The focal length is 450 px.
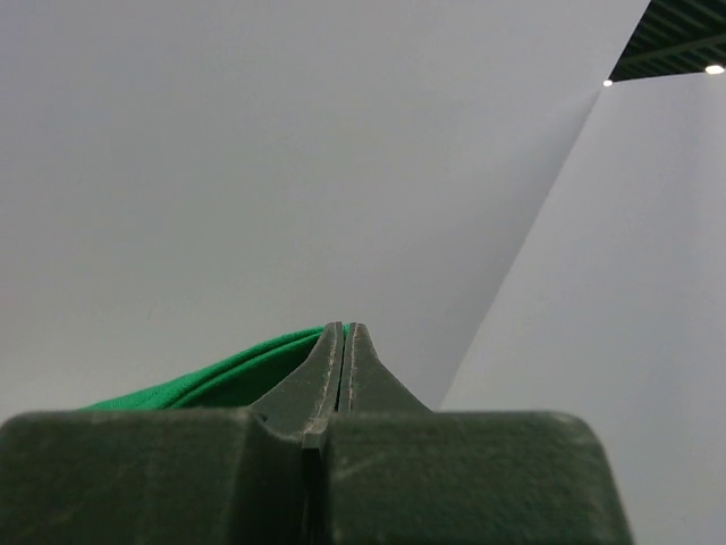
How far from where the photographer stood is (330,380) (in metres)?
0.095

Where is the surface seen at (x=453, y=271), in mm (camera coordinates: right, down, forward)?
(147, -5, 753)

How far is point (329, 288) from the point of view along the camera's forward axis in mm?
747

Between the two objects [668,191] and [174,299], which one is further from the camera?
[174,299]

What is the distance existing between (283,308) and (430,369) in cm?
28.8

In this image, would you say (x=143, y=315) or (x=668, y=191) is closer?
(x=668, y=191)

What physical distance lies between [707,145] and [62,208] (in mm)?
884

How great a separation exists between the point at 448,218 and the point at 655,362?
1.150 ft

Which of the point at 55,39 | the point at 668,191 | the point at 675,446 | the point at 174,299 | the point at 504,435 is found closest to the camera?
the point at 504,435

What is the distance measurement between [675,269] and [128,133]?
0.750 m

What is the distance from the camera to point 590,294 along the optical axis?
604 millimetres

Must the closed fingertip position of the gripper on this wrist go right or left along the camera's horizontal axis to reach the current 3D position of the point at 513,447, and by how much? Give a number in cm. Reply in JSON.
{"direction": "right", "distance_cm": 1.7}

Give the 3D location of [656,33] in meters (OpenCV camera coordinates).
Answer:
(1.695, -1.408, 2.571)

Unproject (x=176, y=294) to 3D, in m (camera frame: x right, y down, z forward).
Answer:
(-0.315, 0.033, 0.737)

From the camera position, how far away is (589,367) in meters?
0.576

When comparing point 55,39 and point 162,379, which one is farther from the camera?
point 162,379

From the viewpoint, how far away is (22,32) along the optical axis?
23.54 inches

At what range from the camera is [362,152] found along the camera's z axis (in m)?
0.676

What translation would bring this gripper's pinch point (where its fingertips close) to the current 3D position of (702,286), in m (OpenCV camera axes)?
(0.369, -0.007, 0.326)

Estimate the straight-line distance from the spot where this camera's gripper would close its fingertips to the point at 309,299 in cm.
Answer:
60.9

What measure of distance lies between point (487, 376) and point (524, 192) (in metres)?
0.310

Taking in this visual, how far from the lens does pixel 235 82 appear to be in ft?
2.073

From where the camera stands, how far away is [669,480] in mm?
454

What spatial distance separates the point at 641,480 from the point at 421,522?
0.578 m

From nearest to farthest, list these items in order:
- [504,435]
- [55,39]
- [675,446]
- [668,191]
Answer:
[504,435]
[675,446]
[668,191]
[55,39]

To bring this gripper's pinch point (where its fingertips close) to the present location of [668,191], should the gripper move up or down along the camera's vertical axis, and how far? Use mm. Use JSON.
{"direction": "up", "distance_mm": 121}

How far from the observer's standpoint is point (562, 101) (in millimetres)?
669
